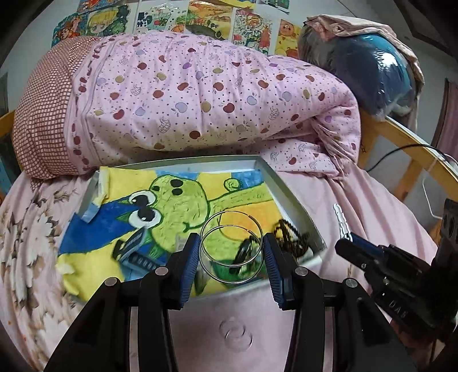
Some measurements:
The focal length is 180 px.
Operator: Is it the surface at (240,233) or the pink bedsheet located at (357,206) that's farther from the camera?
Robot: The pink bedsheet located at (357,206) is farther.
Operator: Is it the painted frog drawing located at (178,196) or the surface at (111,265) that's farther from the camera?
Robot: The painted frog drawing located at (178,196) is farther.
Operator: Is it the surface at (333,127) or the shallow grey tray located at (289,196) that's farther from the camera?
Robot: The surface at (333,127) is farther.
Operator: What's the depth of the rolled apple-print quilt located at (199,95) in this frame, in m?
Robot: Looks like 0.263 m.
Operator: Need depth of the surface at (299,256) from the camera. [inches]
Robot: It's 7.8 in away.
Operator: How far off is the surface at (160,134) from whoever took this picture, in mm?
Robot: Its depth is about 264 mm.
